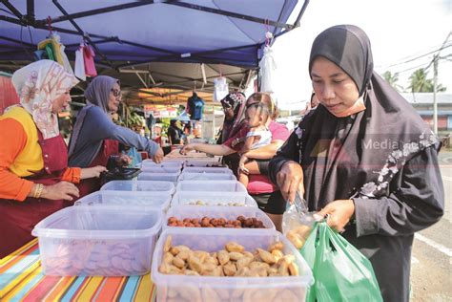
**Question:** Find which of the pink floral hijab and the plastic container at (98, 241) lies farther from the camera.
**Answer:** The pink floral hijab is further away.

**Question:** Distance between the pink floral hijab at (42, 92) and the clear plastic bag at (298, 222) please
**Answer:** Straight line: 1.229m.

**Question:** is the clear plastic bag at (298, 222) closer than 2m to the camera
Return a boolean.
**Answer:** True

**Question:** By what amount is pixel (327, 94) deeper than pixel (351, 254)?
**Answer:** 0.146m.

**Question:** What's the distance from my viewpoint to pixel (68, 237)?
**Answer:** About 0.997m from the camera.

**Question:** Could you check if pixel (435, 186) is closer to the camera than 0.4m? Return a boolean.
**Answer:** False

